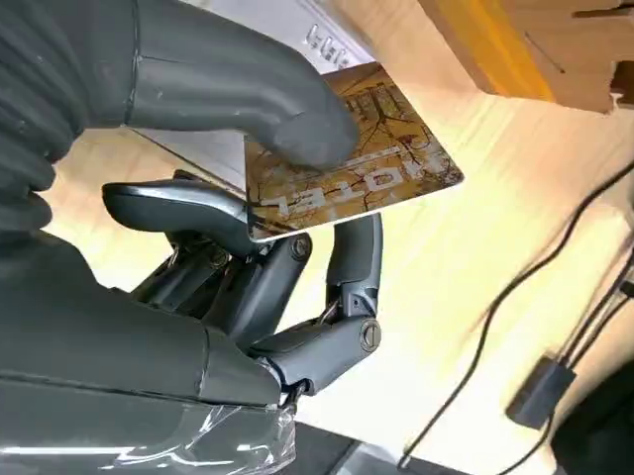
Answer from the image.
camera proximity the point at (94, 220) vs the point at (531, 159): The point at (94, 220)
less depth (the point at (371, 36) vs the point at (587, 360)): The point at (371, 36)
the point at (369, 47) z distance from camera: 223 mm
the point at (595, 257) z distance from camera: 390 mm
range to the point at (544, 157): 309 mm
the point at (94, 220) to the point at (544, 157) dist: 297 mm
